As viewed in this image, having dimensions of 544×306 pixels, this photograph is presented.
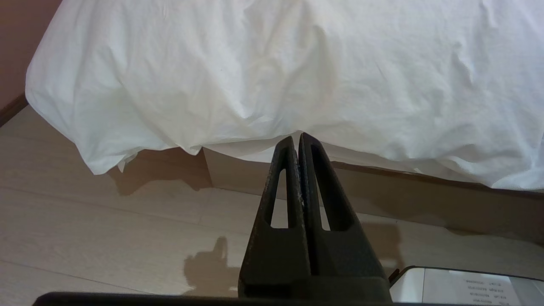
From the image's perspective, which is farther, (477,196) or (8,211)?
(8,211)

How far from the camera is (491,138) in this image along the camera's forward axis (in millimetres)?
380

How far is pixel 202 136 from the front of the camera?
0.45 metres

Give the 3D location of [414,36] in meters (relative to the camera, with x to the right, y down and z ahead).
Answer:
(0.176, -0.150, 0.345)

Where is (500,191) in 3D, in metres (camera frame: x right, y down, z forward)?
(0.513, 0.080, 0.619)

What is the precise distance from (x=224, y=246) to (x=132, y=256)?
0.789 ft

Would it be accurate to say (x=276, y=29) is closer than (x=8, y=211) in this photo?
Yes

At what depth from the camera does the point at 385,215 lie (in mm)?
809

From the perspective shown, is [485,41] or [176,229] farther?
[176,229]

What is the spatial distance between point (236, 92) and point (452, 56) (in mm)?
287

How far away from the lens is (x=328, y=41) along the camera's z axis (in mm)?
346

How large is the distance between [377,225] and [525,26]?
0.59 meters

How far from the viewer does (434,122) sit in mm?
383

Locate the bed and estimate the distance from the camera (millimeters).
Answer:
[351,122], 393 millimeters

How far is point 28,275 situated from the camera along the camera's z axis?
2.248 feet

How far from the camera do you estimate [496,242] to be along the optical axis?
2.542 ft

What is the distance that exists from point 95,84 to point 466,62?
21.00 inches

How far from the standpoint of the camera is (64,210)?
80.3cm
